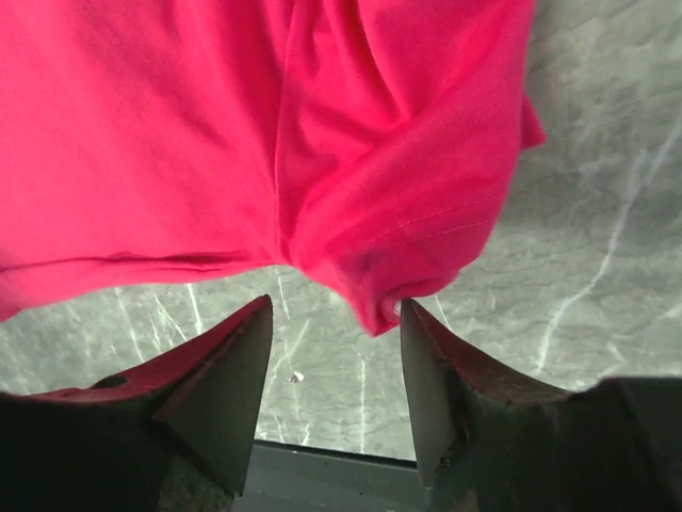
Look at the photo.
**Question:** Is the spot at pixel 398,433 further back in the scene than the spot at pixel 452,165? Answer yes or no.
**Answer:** Yes.

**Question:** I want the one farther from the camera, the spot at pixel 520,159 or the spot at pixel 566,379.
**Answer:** spot at pixel 566,379

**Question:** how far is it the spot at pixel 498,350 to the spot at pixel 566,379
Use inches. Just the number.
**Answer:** 1.3

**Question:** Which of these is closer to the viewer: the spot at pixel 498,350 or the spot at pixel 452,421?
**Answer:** spot at pixel 452,421

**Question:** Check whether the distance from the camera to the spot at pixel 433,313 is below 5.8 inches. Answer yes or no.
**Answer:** No.

